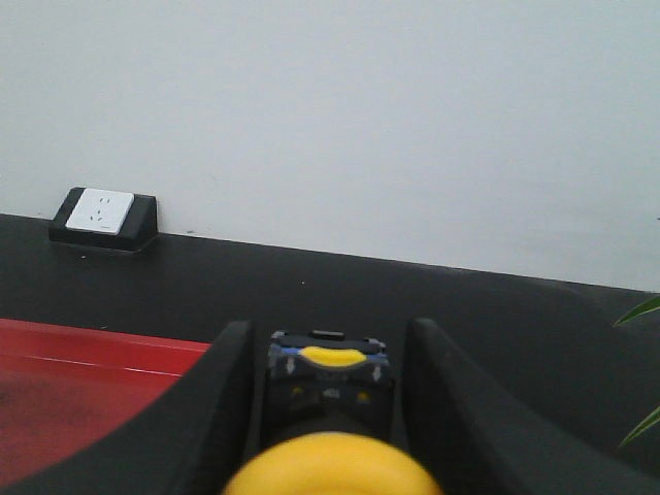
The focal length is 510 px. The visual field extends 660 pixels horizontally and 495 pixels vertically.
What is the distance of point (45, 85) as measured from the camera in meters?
0.837

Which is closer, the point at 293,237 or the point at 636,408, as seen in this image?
the point at 636,408

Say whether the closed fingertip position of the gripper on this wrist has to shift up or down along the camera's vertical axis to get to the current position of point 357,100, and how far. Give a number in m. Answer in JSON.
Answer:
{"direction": "up", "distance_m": 0.236}

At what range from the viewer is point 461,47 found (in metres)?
0.755

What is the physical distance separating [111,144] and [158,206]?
127 mm

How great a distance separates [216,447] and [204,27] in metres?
0.790

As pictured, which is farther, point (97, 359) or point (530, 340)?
point (530, 340)

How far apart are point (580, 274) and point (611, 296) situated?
0.059 meters

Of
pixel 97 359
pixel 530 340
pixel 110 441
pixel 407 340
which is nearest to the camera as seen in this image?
pixel 110 441

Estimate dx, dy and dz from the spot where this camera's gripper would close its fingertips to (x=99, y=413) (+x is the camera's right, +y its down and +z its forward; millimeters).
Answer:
(-221, 143, 373)

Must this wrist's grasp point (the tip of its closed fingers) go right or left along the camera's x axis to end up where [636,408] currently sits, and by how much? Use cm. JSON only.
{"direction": "right", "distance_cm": 34.6}

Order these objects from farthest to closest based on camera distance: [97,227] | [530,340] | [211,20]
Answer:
[97,227] → [211,20] → [530,340]

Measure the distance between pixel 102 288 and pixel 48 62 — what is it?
0.387 meters

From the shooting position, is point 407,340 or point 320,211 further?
point 320,211

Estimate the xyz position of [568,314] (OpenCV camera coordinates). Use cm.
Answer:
(35.7, 12.3, 77.3)

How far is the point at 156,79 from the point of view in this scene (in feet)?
2.675

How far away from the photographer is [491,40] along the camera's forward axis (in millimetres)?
747

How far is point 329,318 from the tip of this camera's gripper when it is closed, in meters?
0.583

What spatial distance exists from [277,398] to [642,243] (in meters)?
0.918

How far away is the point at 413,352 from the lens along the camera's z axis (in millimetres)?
109

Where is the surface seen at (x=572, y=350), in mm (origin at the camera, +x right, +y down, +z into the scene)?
(321, 156, 684)

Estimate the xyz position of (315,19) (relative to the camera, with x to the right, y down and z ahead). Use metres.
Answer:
(-0.022, -0.314, 0.755)

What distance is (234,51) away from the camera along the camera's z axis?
78.4cm

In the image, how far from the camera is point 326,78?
0.790m

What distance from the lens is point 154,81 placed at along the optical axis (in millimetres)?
817

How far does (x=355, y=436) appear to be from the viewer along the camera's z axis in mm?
86

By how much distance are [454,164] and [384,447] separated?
2.562ft
